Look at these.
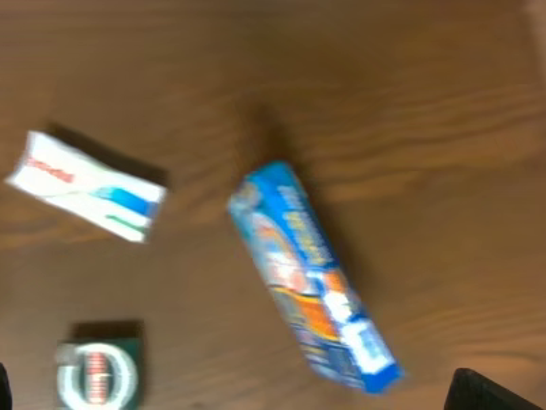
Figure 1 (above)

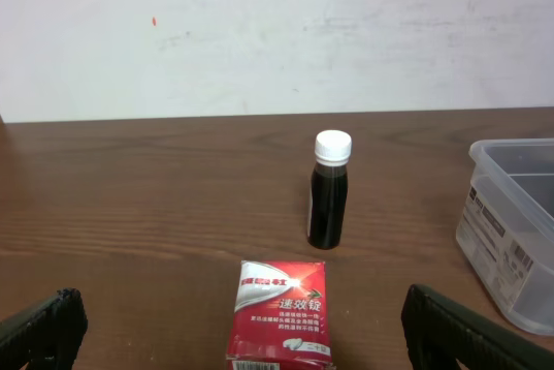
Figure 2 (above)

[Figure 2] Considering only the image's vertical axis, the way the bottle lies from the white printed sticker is up.
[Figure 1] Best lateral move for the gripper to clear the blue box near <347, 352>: left.
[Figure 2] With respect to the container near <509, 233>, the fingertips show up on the left side of the frame.
